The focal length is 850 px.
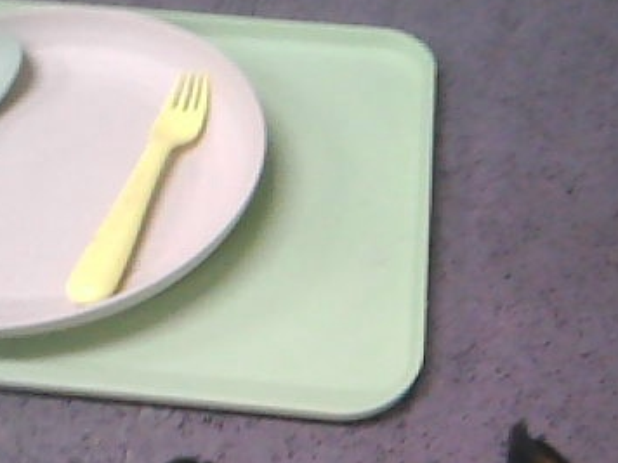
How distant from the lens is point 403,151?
0.449m

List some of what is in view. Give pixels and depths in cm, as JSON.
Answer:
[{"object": "pinkish-cream plate", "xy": [18, 172], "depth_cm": 43.9}, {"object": "light-green tray", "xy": [334, 283], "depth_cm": 39.2}, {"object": "yellow fork", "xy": [141, 193], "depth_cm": 41.8}]

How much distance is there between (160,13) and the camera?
1.740 feet

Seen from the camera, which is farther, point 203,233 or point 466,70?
point 466,70

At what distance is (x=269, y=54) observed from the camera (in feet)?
1.662

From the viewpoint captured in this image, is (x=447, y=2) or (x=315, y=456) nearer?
(x=315, y=456)

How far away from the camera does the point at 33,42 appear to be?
0.498 metres

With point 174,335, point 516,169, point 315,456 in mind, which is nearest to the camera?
point 315,456

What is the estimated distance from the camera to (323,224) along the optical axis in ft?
1.364

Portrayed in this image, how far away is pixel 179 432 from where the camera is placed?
0.344 meters

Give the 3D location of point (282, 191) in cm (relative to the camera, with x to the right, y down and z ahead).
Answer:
(-1.3, -2.0, 43.1)

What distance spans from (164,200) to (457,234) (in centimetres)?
14.5

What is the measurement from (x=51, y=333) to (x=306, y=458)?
0.414 feet

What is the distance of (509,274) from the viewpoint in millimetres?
396

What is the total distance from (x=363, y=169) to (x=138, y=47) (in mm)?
150

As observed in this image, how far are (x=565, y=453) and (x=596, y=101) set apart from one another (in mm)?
224

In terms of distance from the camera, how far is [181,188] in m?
0.433

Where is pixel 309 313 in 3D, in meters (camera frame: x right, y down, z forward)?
(0.000, 0.037, 0.381)
